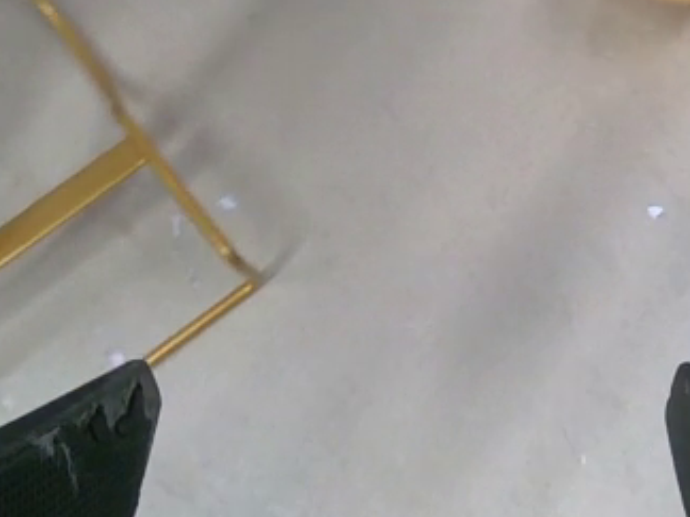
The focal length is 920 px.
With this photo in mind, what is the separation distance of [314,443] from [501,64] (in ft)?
0.53

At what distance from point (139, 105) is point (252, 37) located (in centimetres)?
5.2

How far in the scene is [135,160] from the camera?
324 millimetres

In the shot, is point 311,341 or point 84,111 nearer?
point 311,341

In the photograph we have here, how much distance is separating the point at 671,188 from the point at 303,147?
0.14m

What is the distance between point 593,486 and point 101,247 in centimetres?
20.6

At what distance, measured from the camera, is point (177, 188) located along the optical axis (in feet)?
1.05

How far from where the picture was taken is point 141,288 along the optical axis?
14.28 inches

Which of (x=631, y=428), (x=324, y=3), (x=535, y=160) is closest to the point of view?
(x=631, y=428)

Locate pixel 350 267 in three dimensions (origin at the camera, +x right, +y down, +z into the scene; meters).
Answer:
(0.003, 0.003, 0.353)

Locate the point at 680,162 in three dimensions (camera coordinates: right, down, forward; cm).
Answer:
(13.1, -3.7, 34.1)

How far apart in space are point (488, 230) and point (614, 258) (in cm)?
4.9

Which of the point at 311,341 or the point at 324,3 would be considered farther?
the point at 324,3

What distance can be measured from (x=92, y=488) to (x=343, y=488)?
0.22 m

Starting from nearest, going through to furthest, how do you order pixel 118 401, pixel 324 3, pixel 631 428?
pixel 118 401
pixel 631 428
pixel 324 3

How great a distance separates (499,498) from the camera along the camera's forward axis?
0.33 metres

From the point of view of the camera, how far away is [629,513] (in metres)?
0.32

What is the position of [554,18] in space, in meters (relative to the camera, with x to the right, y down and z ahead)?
(0.085, -0.097, 0.359)

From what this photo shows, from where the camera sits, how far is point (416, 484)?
335 mm

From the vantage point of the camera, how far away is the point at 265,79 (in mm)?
371

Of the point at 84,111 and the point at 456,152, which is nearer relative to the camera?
the point at 456,152

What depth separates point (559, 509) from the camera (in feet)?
1.07

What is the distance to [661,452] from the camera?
0.32 meters
